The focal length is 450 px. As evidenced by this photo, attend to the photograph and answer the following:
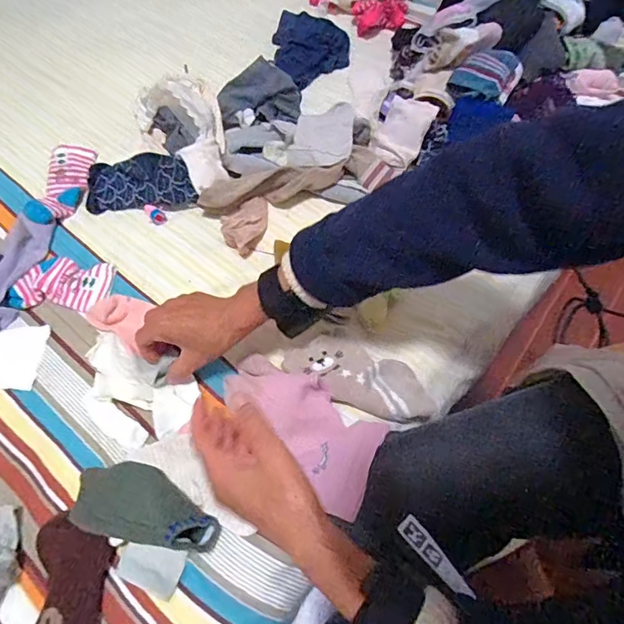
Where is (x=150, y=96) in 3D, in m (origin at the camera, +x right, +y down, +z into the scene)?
(-0.245, -0.326, 0.649)

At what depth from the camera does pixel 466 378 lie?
0.53m

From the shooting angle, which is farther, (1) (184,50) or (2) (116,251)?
(1) (184,50)

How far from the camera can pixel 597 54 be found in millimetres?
661

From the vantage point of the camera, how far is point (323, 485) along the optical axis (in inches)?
16.10

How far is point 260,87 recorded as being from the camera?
2.098 ft

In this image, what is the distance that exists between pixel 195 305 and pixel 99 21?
0.70m

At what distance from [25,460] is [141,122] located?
0.47 meters

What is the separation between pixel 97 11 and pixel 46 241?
55.6cm

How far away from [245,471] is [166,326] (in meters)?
0.17

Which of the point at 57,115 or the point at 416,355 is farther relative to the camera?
the point at 57,115

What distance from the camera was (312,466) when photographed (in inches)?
16.46

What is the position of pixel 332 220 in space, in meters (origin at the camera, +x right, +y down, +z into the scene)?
(0.017, -0.081, 0.395)

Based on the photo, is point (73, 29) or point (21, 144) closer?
point (21, 144)

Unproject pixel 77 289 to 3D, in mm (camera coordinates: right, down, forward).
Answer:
(-281, -27, 526)

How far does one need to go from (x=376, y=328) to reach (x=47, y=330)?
37.6 centimetres

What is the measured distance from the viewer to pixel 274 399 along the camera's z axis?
17.61 inches

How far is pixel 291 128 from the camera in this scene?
0.60 m

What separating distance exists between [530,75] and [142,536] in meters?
0.74

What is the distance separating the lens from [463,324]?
0.52 metres

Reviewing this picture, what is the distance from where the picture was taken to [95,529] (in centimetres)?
39.8

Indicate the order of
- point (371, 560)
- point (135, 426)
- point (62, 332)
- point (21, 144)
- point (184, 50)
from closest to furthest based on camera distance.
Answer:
point (371, 560), point (135, 426), point (62, 332), point (21, 144), point (184, 50)

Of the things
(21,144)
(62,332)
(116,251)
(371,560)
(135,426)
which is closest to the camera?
(371,560)
